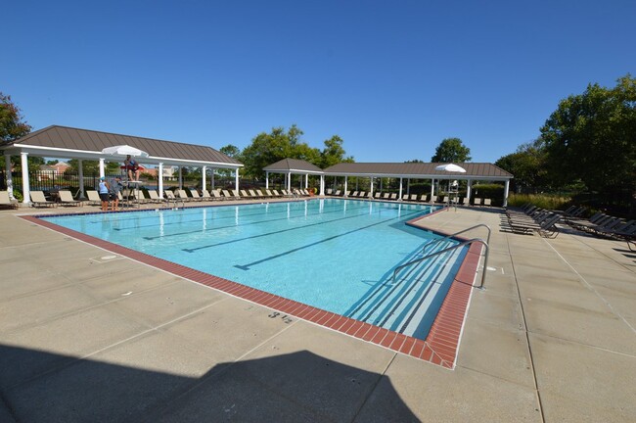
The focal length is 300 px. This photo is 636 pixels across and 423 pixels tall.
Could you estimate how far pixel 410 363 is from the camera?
274cm

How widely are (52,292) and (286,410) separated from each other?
3.94 meters

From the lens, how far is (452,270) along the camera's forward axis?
6723 millimetres

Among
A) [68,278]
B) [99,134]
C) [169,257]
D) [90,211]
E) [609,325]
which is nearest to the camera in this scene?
[609,325]

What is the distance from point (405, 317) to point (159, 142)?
69.3ft

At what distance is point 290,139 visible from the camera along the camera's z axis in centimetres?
4066

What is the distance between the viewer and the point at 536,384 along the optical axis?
250 cm

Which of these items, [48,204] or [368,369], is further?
[48,204]

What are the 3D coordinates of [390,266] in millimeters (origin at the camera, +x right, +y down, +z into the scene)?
(1796, 1362, 7441)

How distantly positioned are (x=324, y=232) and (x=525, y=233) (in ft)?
23.4

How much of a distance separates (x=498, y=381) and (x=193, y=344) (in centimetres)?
276

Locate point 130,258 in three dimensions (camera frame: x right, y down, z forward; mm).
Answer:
(-3634, 920, 5859)

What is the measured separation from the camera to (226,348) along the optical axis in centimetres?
290

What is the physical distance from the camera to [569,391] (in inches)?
95.4

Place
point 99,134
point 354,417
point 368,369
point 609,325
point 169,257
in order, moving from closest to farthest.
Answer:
point 354,417 < point 368,369 < point 609,325 < point 169,257 < point 99,134

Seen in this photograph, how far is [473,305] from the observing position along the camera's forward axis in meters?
4.20

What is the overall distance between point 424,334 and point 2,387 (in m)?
4.19

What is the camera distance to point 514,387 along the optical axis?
2455mm

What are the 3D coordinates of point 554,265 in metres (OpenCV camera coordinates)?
(4.98, 1.14, 6.36)

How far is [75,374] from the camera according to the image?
245 centimetres

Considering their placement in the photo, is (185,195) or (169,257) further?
(185,195)

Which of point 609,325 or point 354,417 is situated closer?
point 354,417

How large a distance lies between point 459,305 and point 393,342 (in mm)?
1523
